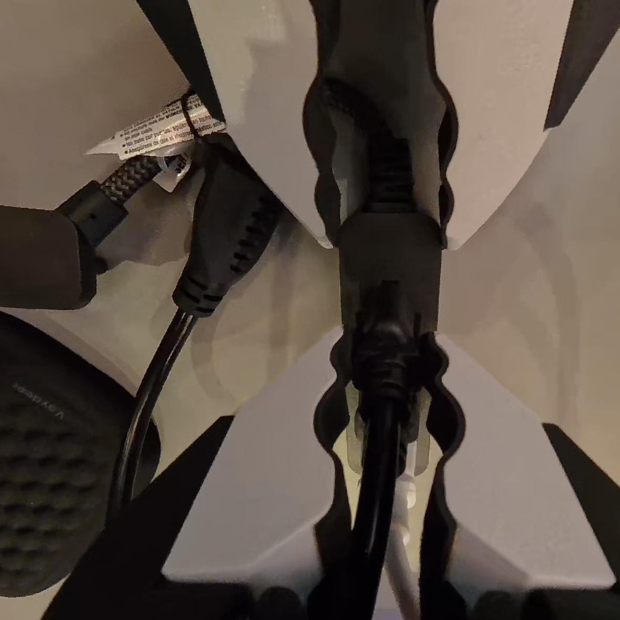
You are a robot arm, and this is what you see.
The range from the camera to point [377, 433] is 4.2 inches.
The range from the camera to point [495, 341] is 7.1 inches.
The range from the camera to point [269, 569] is 2.4 inches.
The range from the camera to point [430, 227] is 6.0 inches.
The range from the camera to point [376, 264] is 6.2 inches.
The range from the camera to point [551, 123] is 3.9 inches.
